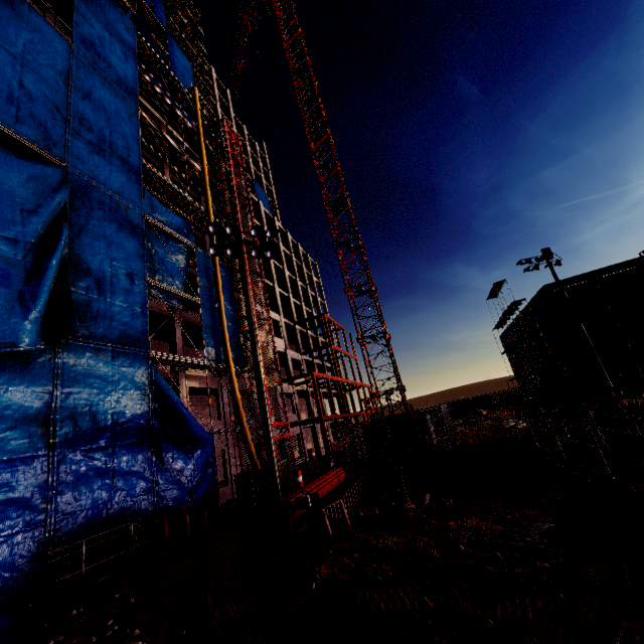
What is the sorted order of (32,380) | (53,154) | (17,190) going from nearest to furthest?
(32,380) → (17,190) → (53,154)

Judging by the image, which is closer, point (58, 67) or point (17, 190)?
point (17, 190)

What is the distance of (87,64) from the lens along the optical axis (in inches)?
675

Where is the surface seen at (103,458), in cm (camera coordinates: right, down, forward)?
(-808, 503, 1188)

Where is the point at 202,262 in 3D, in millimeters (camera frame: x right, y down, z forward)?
(-8060, -4047, 21766)

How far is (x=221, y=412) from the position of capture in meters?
22.0

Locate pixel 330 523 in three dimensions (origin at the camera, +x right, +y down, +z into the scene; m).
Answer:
(0.28, 6.64, 10.59)

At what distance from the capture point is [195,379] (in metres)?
20.5

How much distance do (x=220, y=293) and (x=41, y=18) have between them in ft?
50.7

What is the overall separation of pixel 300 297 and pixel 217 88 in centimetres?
3958

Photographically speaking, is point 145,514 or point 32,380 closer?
point 32,380

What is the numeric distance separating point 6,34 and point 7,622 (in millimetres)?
20661

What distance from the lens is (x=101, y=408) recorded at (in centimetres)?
1238

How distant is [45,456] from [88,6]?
24.5m

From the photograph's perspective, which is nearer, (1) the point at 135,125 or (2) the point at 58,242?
(2) the point at 58,242

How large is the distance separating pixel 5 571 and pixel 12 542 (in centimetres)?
64

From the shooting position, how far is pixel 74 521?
10469 mm

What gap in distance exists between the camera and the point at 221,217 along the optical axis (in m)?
27.5

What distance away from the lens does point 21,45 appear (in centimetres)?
1385

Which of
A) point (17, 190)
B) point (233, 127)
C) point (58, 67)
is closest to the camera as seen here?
point (17, 190)

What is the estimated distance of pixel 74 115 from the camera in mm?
15398

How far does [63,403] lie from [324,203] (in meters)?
28.8

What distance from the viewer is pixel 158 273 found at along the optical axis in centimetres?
1823
